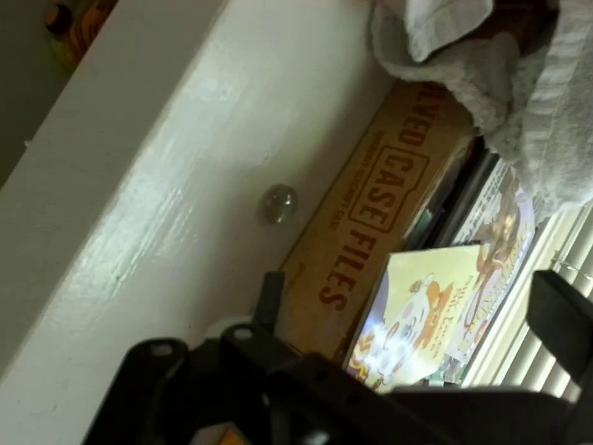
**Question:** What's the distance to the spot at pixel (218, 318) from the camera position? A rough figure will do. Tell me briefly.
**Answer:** Approximately 232 millimetres.

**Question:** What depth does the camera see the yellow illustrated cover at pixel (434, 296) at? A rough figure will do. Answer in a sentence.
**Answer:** That's 261 millimetres.

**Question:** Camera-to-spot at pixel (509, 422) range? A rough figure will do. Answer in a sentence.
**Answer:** The spot at pixel (509, 422) sits about 84 millimetres away.

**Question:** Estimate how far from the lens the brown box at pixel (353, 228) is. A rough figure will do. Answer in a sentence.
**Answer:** Its depth is about 241 millimetres.

